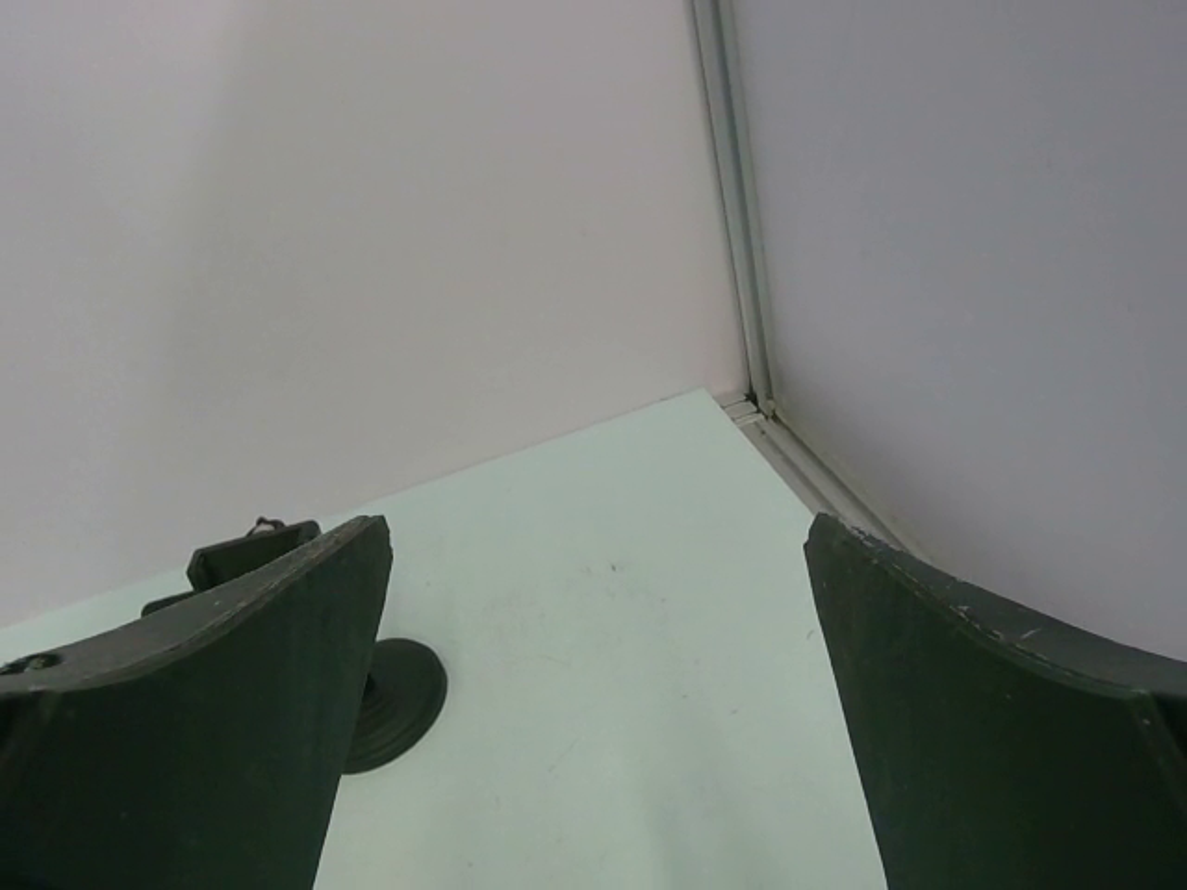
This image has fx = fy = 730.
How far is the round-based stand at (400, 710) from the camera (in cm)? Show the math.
True span ≈ 9.2 cm
Edge pixels: (388, 760), (417, 643)
Span in the image = sqrt((417 - 388)^2 + (760 - 643)^2) = 121 px
Distance = focal length * true span / span in the image = 730 * 9.2 / 121 = 55.5 cm
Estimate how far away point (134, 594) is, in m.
0.75
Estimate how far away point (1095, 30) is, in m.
0.31
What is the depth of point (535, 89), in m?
0.62
